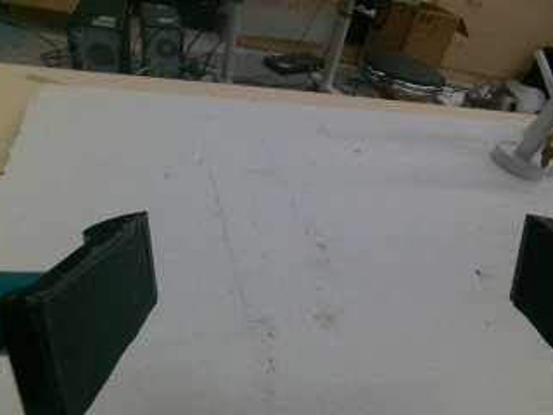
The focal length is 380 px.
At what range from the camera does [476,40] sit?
2.709 meters

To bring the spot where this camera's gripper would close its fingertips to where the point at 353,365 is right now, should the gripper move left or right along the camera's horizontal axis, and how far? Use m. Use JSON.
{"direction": "right", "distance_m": 0.023}

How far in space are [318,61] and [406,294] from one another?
2372 millimetres

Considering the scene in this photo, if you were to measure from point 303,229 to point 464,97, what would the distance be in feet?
8.832

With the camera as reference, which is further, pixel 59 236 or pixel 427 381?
pixel 59 236

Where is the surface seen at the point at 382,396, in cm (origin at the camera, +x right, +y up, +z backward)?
(5.1, -9.1, -17.7)

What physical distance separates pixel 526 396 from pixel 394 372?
0.240 ft

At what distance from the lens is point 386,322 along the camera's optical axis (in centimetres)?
21.1

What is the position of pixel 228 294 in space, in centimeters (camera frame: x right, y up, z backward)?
(-2.6, -4.8, -20.7)

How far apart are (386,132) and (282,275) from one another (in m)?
0.249

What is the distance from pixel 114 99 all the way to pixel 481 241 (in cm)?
33.6

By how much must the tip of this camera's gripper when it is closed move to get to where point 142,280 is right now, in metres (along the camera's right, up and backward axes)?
(-0.046, -0.009, 0.026)

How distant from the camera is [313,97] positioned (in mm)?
484

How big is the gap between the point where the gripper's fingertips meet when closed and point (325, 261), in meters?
0.130

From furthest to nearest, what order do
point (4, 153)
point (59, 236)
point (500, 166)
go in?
point (500, 166), point (4, 153), point (59, 236)

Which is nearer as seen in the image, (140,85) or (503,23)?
(140,85)

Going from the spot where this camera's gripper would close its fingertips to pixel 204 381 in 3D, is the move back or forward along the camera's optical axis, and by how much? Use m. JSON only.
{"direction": "forward", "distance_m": 0.056}

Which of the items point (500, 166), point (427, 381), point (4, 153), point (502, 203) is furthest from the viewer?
point (500, 166)

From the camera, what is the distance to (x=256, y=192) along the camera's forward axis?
28.1cm

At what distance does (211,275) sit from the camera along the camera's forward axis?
215 millimetres

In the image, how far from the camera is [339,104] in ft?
1.574

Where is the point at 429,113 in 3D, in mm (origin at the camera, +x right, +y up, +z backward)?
(221, 136, -529)

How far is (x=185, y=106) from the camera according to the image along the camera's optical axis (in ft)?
1.186

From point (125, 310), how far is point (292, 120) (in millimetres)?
326

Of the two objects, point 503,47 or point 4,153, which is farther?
point 503,47

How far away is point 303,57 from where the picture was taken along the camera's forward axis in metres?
2.418

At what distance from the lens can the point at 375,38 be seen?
2.446 m
